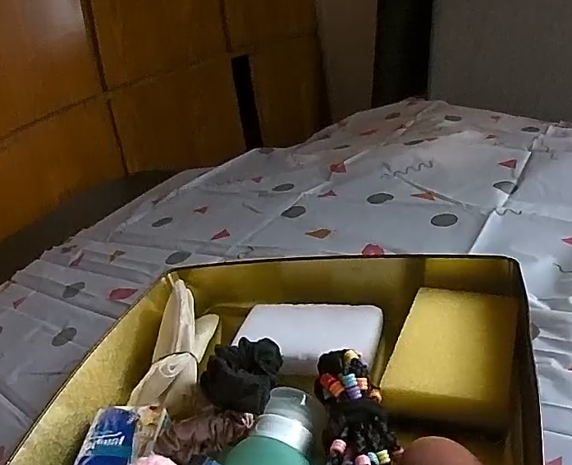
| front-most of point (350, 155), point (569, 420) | point (569, 420) |
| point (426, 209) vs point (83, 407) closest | point (83, 407) |
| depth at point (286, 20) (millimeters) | 1441 |
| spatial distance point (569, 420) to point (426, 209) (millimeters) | 319 |
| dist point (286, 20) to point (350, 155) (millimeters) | 879 |
